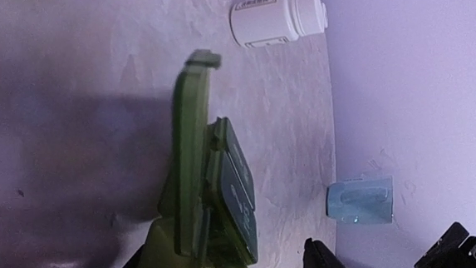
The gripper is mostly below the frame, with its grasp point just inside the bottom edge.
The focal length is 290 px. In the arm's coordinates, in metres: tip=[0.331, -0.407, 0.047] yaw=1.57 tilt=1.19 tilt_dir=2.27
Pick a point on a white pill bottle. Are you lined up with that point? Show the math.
White pill bottle: at (282, 18)
Spot straight below the gripper: (150, 242)
Error right in the picture ≈ 0.070 m
Error up in the picture ≈ 0.122 m
Picture right, in the arm's axes = (cos(yaw), sin(yaw)) = (cos(1.57), sin(1.57)) = (0.001, 1.000)
Picture up, in the arm's axes = (-sin(yaw), cos(yaw)) = (-1.000, 0.001)
Move = error right · picture right + error up · picture up = 0.070 · (0.001, 1.000) + 0.122 · (-1.000, 0.001) = (-0.122, 0.070) m
New position = tip + move = (0.331, -0.407) + (-0.122, 0.070) = (0.209, -0.337) m
Distance to move = √((-0.122)² + 0.070²) = 0.141 m
Lined up (within 0.02 m)? 0.141 ≥ 0.02, so no
